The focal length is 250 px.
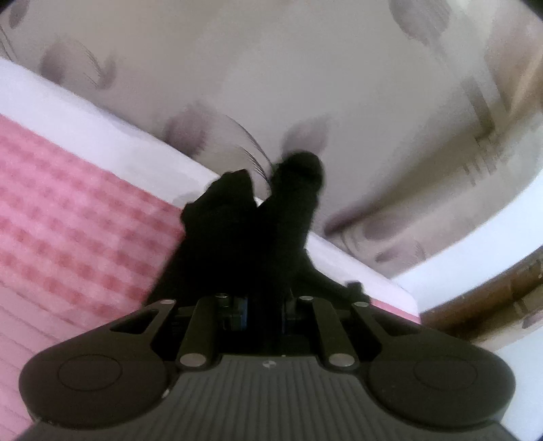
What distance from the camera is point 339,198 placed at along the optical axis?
14.17 inches

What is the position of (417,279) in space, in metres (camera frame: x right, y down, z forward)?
(0.360, 0.129, 0.536)

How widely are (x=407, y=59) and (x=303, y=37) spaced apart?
0.362 feet

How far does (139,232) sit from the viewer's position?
0.751 feet

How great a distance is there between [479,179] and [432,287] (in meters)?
0.430

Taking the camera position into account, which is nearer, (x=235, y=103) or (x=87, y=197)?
(x=87, y=197)

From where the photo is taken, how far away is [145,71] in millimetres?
212

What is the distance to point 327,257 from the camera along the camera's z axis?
1.331ft

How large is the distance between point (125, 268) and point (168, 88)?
7.65 inches

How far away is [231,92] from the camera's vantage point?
0.806ft

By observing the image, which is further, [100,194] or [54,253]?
[100,194]

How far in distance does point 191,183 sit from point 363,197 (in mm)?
240

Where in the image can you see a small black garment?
(258, 231)

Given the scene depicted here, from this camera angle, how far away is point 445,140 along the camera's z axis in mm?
259

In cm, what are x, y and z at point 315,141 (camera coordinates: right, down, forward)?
(5.6, -10.2, 29.1)

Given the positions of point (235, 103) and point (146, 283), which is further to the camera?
point (235, 103)

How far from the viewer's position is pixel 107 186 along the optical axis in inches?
8.88

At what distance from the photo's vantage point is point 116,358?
0.177 ft
